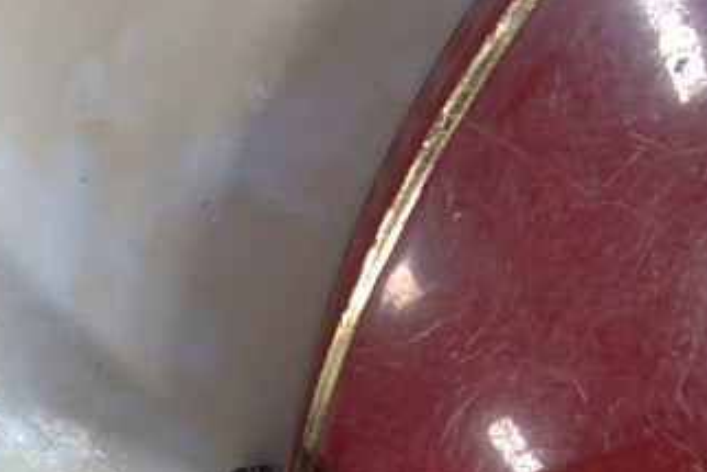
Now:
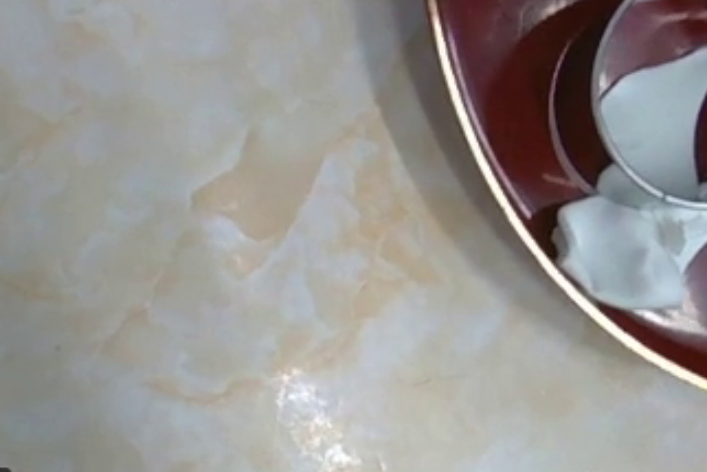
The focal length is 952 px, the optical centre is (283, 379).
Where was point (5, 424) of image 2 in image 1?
out of view
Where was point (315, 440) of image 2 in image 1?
out of view
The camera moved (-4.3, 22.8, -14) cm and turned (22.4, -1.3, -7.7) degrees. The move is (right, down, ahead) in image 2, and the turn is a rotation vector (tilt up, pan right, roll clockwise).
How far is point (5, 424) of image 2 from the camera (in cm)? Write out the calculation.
In image 1: out of view, so can't triangulate
Depth by eye ≈ 29.3 cm
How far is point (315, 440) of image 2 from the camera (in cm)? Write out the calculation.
In image 1: out of view, so can't triangulate
Depth by eye ≈ 30.7 cm
